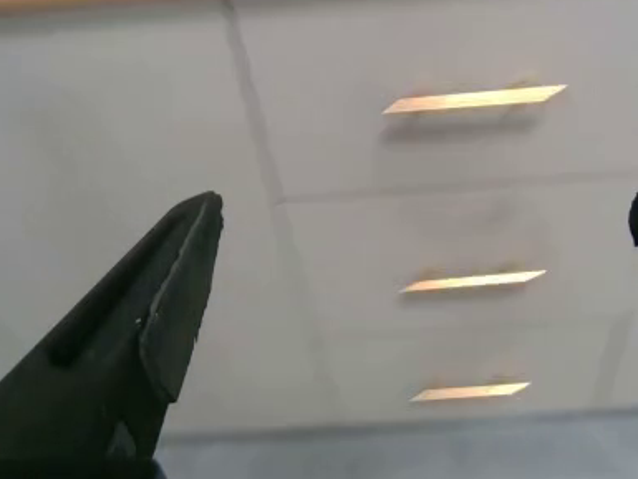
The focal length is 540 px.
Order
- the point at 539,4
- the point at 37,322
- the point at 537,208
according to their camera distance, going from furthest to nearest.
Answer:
the point at 37,322
the point at 537,208
the point at 539,4

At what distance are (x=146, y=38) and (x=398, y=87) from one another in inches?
8.22

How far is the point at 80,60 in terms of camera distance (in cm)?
46.8

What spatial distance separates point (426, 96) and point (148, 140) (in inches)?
10.08

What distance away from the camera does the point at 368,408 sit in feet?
2.63

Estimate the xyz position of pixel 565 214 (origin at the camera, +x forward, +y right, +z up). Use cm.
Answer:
(53.5, 25.8, 2.6)

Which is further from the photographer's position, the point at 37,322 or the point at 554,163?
the point at 37,322

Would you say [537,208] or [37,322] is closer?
[537,208]

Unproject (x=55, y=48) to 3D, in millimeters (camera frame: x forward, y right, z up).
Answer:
(464, -212, 156)

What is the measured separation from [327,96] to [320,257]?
194 mm

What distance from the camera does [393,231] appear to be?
566mm

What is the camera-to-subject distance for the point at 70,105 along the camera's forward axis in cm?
49.8

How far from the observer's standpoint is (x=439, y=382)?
745mm

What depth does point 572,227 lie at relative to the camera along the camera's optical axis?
0.54m

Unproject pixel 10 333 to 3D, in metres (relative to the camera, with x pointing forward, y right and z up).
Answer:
(0.725, -0.376, -0.116)

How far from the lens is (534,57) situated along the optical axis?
427 mm

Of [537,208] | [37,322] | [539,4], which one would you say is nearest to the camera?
[539,4]

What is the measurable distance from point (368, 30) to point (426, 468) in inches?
26.25

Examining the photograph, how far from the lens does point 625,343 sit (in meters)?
0.67

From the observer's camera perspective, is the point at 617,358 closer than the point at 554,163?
No

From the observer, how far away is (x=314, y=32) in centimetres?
43.3

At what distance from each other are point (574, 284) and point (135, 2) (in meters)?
0.53

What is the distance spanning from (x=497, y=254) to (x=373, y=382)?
0.28 metres
